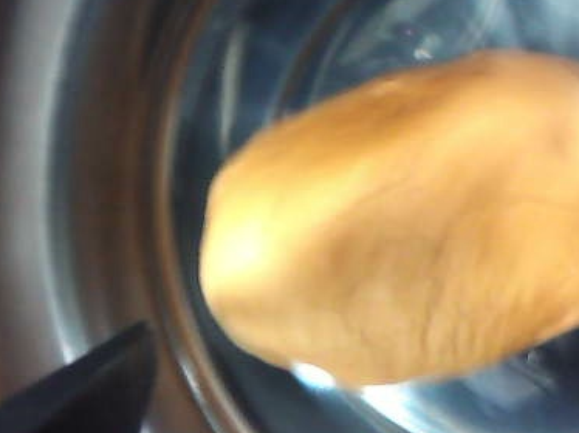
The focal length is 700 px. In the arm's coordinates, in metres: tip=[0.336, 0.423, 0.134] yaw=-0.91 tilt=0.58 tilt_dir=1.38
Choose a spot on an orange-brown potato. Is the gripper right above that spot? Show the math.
Orange-brown potato: pixel (446, 217)
Spot straight below the gripper: (378, 343)
Error right in the picture ≈ 0.015 m
Error up in the picture ≈ 0.023 m
Picture right, in the arm's axes = (cos(yaw), sin(yaw)) = (cos(-0.91), sin(-0.91)) = (0.614, -0.790)
Picture up, in the arm's axes = (-sin(yaw), cos(yaw)) = (0.790, 0.614)
Move = error right × picture right + error up × picture up = 0.015 × (0.614, -0.790) + 0.023 × (0.790, 0.614) = (0.027, 0.002) m
Goal = tip + move = (0.336, 0.423) + (0.027, 0.002) = (0.363, 0.425) m
Length of the move = √(0.027² + 0.002²) = 0.027 m
Lined up (within 0.02 m)? 0.027 ≥ 0.02, so no
